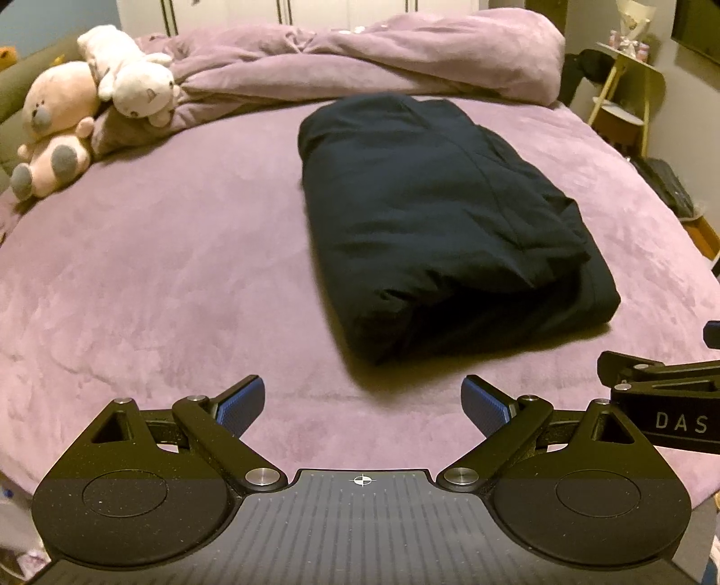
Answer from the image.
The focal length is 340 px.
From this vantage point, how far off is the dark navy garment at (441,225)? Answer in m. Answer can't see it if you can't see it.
Seen from the camera, the dark navy garment at (441,225) lies at a depth of 0.237 m.
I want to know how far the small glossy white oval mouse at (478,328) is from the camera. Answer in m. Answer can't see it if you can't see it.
can't see it
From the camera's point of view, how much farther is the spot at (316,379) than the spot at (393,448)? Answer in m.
The range offset of the spot at (316,379) beyond the spot at (393,448) is 0.037 m.
